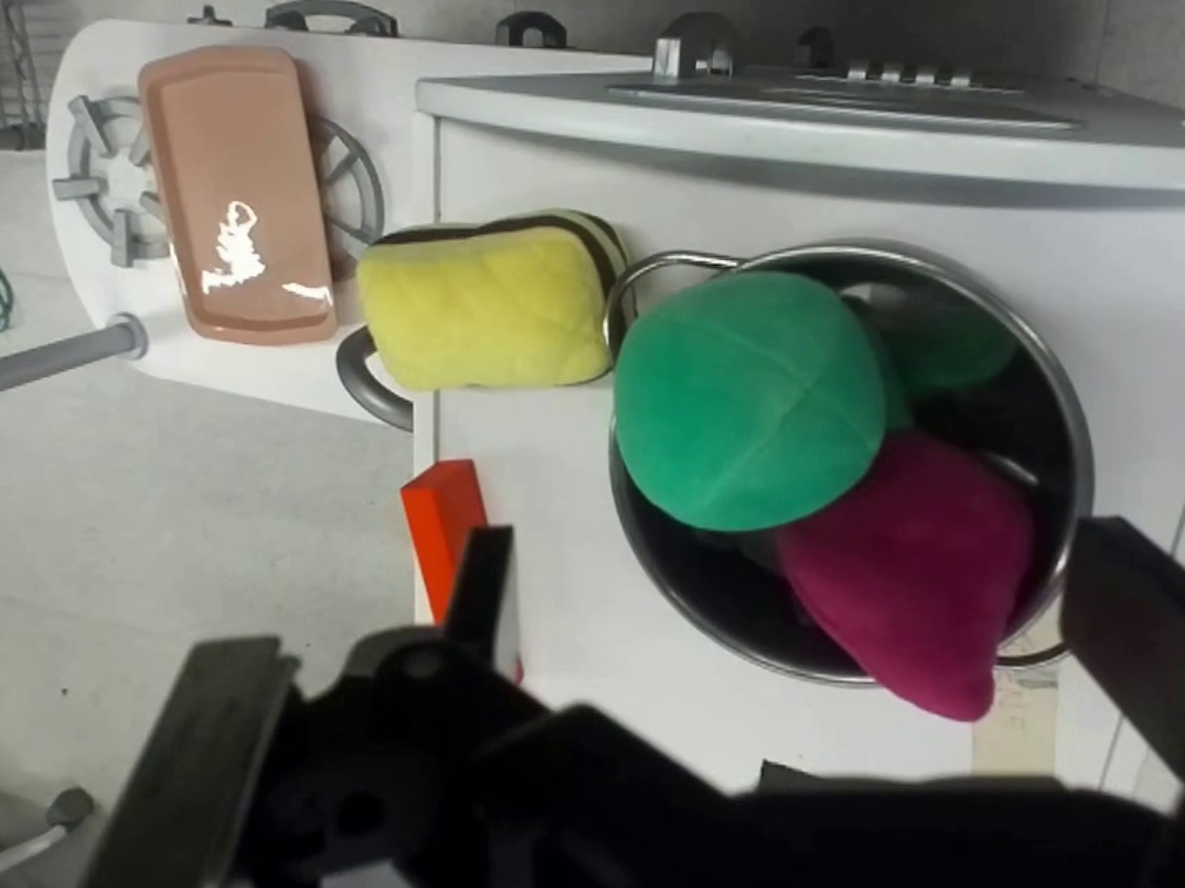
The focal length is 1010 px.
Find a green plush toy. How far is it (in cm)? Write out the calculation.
Position in the image: (746, 366)
Opposite edges: (615, 402), (884, 402)
Size in the image = 884 - 615 = 269 px
Real size: about 6.0 cm
Depth = focal length * real size / size in the image = 1010 * 6.0 / 269 = 22.5 cm
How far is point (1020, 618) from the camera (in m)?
0.26
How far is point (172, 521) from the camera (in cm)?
154.5
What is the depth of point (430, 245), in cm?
29.6
